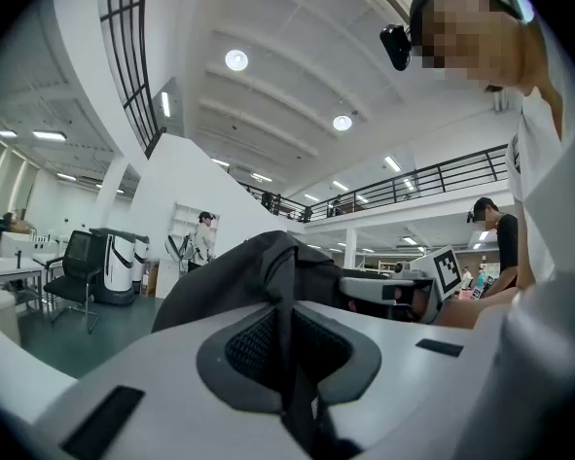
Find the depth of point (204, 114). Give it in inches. 164.7 in
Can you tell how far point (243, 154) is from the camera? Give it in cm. 639.4 cm
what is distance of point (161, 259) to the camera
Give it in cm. 205.6 cm
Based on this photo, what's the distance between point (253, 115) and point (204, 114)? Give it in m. 1.879 m
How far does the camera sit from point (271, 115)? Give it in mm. 4480 mm
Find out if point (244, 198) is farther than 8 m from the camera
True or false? false
